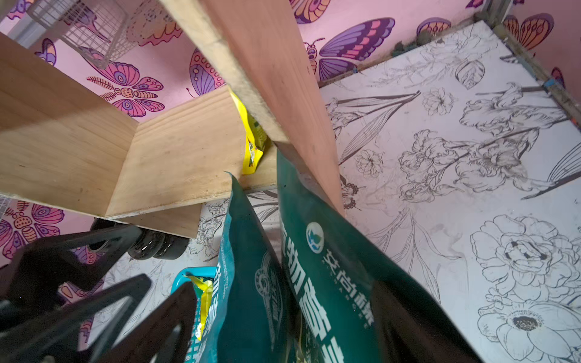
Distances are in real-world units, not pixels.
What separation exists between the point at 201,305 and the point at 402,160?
0.431 meters

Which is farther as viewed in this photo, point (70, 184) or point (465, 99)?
point (465, 99)

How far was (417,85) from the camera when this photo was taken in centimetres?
44.0

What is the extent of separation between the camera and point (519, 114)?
0.344m

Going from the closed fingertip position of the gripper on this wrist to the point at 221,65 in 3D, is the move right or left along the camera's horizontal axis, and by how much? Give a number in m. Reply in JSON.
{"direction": "left", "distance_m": 0.034}

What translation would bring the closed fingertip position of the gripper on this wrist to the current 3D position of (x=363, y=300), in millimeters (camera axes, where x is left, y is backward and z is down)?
(-37, -4, 5)

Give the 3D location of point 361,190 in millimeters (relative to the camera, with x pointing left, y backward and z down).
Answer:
(-152, -407, 23)

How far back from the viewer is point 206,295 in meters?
0.336

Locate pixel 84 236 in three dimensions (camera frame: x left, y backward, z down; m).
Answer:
(0.198, -0.202, 0.054)

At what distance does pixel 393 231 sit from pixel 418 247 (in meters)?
0.041

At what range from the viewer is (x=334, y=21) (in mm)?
459

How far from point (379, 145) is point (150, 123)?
0.475 meters

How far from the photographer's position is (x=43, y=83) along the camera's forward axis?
1.034 feet

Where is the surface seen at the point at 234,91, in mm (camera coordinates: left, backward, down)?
(30, -120, -47)

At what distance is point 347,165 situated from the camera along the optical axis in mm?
439

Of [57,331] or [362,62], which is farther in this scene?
[362,62]

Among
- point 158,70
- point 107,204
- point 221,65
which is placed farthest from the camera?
point 158,70

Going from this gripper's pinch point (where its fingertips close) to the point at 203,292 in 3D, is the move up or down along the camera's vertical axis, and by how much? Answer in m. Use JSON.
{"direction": "down", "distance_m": 0.130}

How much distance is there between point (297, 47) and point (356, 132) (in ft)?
0.851

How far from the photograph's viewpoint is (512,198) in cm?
30.9

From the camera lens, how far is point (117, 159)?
39.1 centimetres

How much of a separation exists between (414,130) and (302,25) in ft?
1.064

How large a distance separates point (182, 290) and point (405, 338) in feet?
0.290

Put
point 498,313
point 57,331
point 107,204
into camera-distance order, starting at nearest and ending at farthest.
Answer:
point 57,331
point 498,313
point 107,204

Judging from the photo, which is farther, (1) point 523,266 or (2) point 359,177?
(2) point 359,177

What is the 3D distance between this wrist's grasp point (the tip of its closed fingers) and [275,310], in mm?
94

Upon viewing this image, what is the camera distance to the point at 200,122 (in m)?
0.344
